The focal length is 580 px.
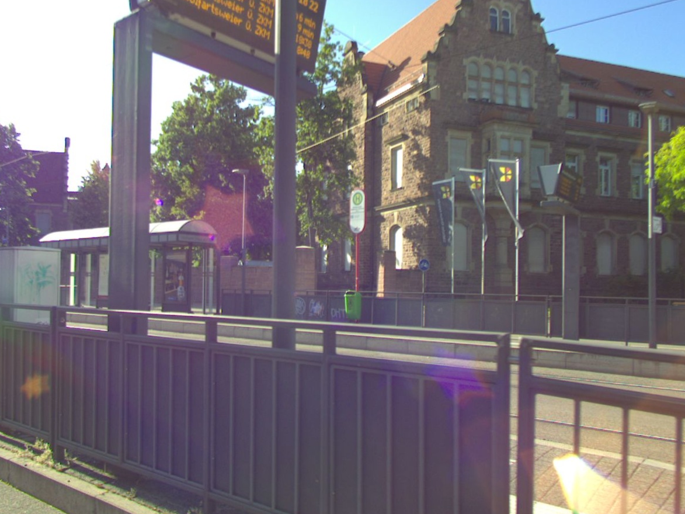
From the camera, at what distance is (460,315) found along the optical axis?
1419 cm

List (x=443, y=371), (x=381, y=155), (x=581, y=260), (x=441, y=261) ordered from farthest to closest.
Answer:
(x=381, y=155), (x=441, y=261), (x=581, y=260), (x=443, y=371)

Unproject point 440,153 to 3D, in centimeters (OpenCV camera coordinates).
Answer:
(527, -552, 3326)

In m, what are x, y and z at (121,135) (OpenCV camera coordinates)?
(-1.30, -0.70, 3.29)

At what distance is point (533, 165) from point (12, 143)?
141 ft

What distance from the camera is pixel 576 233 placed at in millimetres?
12762

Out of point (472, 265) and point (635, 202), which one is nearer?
point (472, 265)

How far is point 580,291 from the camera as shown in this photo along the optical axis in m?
12.7

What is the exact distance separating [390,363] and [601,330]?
4618mm

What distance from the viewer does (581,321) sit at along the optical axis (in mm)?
12776

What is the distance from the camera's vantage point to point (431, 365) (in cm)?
1090

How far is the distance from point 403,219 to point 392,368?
25009 millimetres

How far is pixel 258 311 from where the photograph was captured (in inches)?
696

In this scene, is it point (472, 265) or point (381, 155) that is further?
point (381, 155)

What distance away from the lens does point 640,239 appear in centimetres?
4117

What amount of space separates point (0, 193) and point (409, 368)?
158ft

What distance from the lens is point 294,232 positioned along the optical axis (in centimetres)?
261

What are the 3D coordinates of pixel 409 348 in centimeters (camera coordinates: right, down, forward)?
(134, 184, 1228)

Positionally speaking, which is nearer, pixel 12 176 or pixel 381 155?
pixel 381 155

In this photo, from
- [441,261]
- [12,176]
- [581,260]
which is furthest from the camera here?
[12,176]

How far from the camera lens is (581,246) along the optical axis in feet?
41.8

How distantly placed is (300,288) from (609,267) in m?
41.0

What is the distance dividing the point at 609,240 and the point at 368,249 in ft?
50.4
